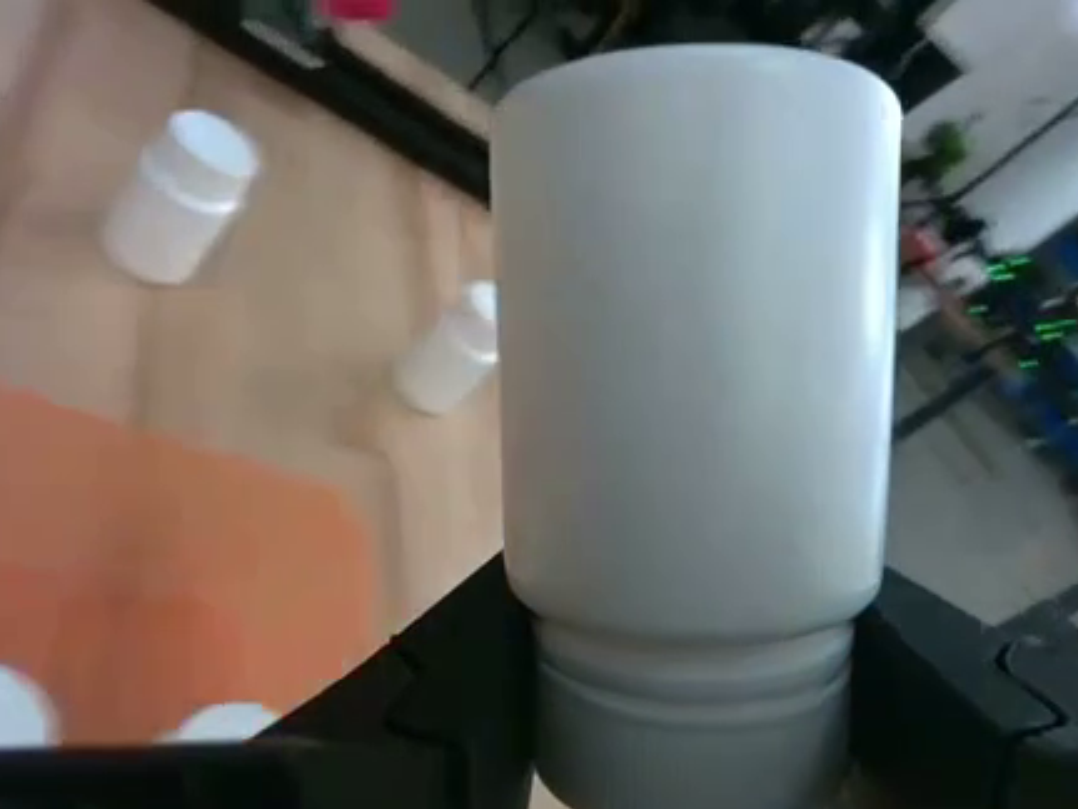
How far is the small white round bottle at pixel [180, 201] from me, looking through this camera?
33.3cm
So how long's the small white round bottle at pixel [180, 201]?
7.7cm
